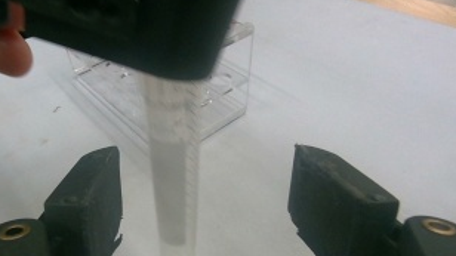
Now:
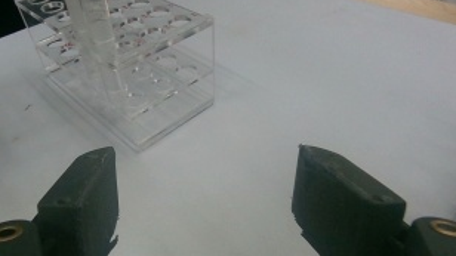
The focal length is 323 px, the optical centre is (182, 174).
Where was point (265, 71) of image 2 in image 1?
[298, 81]
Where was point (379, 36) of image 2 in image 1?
[417, 48]
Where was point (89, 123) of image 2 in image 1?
[118, 128]
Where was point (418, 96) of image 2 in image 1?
out of view
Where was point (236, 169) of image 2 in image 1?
[269, 182]
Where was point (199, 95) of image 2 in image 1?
[230, 103]
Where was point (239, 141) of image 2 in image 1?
[272, 153]
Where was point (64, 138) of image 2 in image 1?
[93, 142]
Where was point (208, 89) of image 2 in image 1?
[239, 98]
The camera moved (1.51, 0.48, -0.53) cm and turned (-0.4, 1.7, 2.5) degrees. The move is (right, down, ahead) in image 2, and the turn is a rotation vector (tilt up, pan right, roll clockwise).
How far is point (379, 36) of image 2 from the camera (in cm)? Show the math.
Match in image 1: (417, 48)
Lens distortion: small
Without the rotation = (417, 48) rotated by (0.4, -1.7, -2.5) degrees = (398, 38)
Shift in x = 398 − 379 = 19 px
Pixels from centre = 398 − 182 = 216 px
Depth = (focal length × move right − pixels from centre × move ahead) / shift = (323 × 1.51 − 216 × (-0.53)) / 19 = (487.73 − (-114.48)) / 19 = 602.21 / 19 = 31.7 cm
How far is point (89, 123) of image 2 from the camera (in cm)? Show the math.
Match in image 1: (118, 128)
Lens distortion: small
Without the rotation = (118, 128) rotated by (0.4, -1.7, -2.5) degrees = (106, 128)
Shift in x = 106 − 89 = 17 px
Pixels from centre = 106 − 182 = -76 px
Depth = (focal length × move right − pixels from centre × move ahead) / shift = (323 × 1.51 − (-76) × (-0.53)) / 17 = (487.73 − 40.28) / 17 = 447.45 / 17 = 26.3 cm
